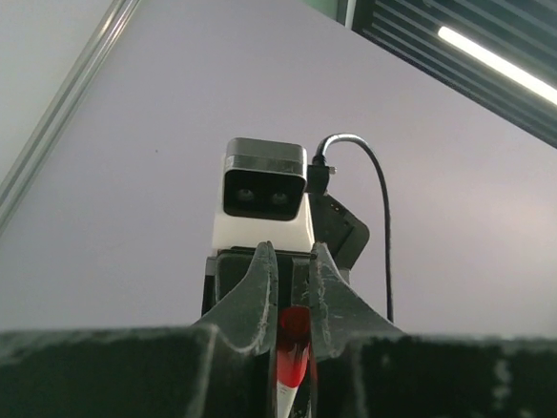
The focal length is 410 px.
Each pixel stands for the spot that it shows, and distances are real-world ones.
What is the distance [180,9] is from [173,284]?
50.8cm

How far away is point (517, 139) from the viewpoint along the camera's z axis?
688 millimetres

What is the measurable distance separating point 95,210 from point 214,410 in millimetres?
817

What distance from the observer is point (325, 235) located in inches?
11.28

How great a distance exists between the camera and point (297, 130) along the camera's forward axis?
73.1cm

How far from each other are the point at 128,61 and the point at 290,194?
681 mm

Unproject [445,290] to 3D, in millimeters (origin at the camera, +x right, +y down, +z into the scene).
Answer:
(294, 143, 702)

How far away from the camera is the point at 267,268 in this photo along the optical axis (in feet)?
0.386

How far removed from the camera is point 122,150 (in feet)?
2.539

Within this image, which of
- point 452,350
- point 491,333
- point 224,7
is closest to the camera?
point 452,350

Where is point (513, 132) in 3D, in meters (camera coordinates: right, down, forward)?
(0.411, -0.134, 0.689)

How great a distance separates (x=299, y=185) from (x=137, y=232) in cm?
62.7

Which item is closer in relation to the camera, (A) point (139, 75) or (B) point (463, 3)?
(A) point (139, 75)

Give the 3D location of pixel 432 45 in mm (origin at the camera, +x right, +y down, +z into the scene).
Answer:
(964, -1023, 2487)

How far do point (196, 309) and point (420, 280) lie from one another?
40.3 centimetres

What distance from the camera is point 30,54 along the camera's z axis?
2.056 ft

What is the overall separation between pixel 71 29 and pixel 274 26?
33.5 centimetres

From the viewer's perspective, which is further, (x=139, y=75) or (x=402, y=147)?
(x=139, y=75)

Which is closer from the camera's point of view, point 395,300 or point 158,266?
point 395,300

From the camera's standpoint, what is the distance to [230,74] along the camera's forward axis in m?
0.750

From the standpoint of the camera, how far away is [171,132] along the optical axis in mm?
763

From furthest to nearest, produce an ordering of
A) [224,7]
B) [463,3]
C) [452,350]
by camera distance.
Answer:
[463,3], [224,7], [452,350]

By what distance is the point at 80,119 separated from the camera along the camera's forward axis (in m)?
0.782
